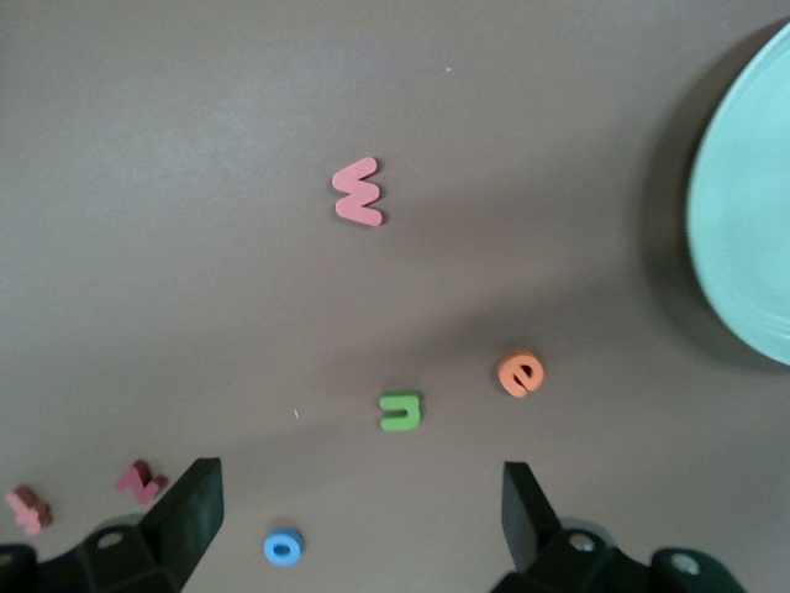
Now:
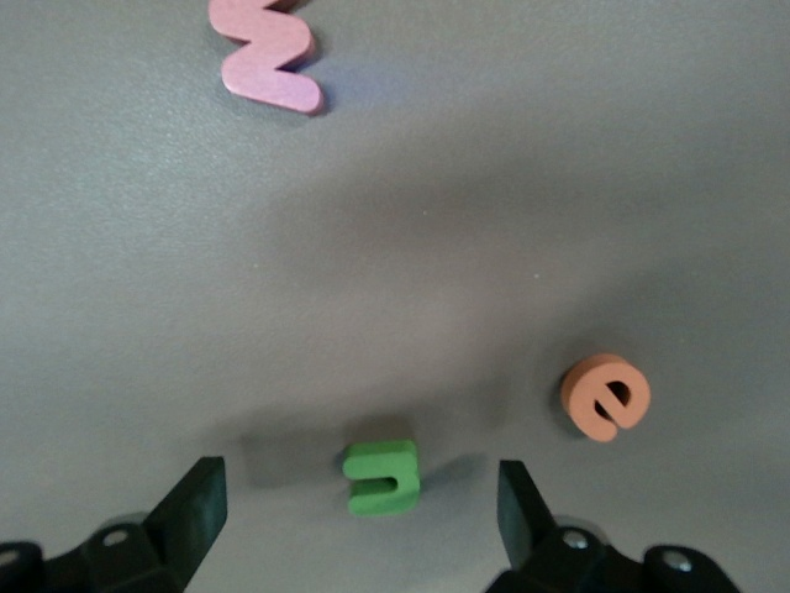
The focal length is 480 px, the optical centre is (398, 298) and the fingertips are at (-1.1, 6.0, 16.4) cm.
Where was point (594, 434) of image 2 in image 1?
[513, 392]
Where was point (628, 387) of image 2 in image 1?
[532, 368]
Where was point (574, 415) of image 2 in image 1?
[503, 382]
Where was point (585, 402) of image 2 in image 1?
[509, 375]
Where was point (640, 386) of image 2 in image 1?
[538, 368]
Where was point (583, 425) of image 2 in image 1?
[507, 387]
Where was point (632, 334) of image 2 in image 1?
[535, 340]
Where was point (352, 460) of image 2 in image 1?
[384, 399]
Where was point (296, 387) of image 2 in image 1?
[357, 358]
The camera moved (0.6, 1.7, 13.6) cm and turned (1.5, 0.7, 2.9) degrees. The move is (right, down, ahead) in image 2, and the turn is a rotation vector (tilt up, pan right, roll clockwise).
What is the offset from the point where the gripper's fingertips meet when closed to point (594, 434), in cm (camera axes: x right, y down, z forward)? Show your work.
Same point in image 1: (513, 392)
Lens distortion: small
Corrected for the turn = (513, 392) rotated by (-1.5, -0.7, -2.9) degrees = (512, 399)
Shift in x = 512 − 594 = -82 px
Pixels from centre = 512 − 398 = 114 px
Depth = (focal length × move right − pixels from centre × move ahead) / shift = (480 × 0.6 − 114 × 13.6) / (-82) = (288 − 1550.4) / (-82) = -1262.4 / (-82) = 15.4 cm
Right of the camera = (x − centre x) × depth / focal length = (594 − 398) × 15.4 / 480 = 6.3 cm
Down from the camera = (y − centre y) × depth / focal length = (434 − 298) × 15.4 / 480 = 4.4 cm
From the fingertips = (right, down, depth) − fingertips = (6.3, 4.4, 15.4) − (-1.1, 6.0, 16.4) = (7.4, -1.6, -1.0) cm
Is that point where the fingertips would close? no
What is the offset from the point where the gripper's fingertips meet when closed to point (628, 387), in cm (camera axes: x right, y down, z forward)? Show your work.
Same point in image 1: (532, 368)
Lens distortion: small
Corrected for the turn = (532, 368) rotated by (-1.5, -0.7, -2.9) degrees = (530, 374)
Shift in x = 530 − 628 = -98 px
Pixels from centre = 530 − 398 = 132 px
Depth = (focal length × move right − pixels from centre × move ahead) / shift = (480 × 0.6 − 132 × 13.6) / (-98) = (288 − 1795.2) / (-98) = -1507.2 / (-98) = 15.4 cm
Right of the camera = (x − centre x) × depth / focal length = (628 − 398) × 15.4 / 480 = 7.4 cm
Down from the camera = (y − centre y) × depth / focal length = (387 − 298) × 15.4 / 480 = 2.9 cm
From the fingertips = (right, down, depth) − fingertips = (7.4, 2.9, 15.4) − (-1.1, 6.0, 16.4) = (8.5, -3.1, -1.0) cm
Is that point where the fingertips would close? no
